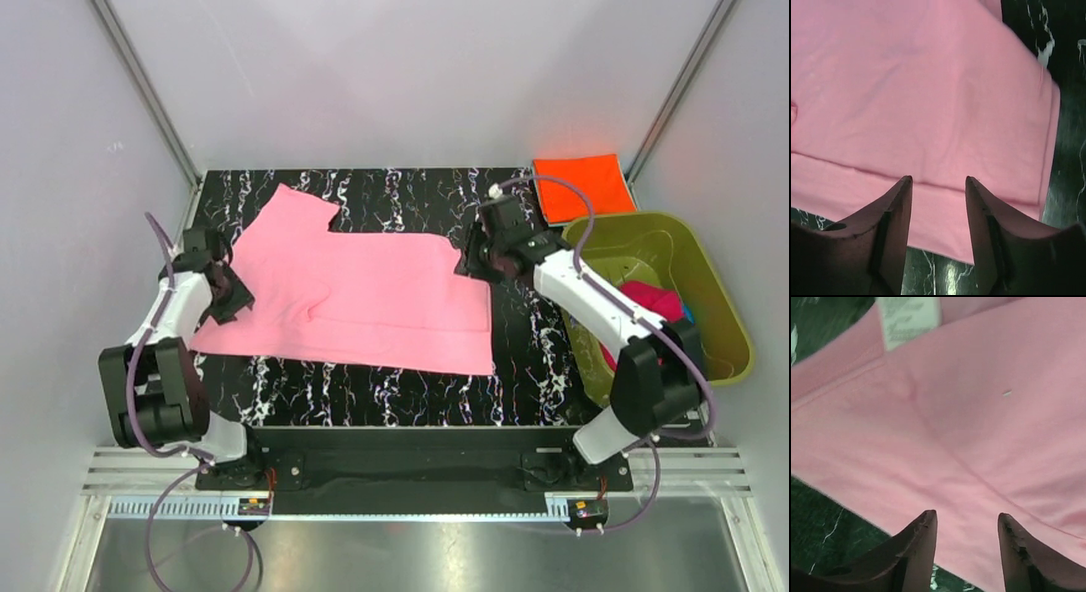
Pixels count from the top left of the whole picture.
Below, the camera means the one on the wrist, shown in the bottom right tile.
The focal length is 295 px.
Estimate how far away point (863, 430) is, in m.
0.184
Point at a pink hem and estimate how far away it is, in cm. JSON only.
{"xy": [1030, 434], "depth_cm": 19.9}
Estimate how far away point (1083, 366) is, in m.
0.186
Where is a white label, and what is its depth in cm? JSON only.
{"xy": [910, 315], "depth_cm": 16.0}
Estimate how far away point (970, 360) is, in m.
0.175
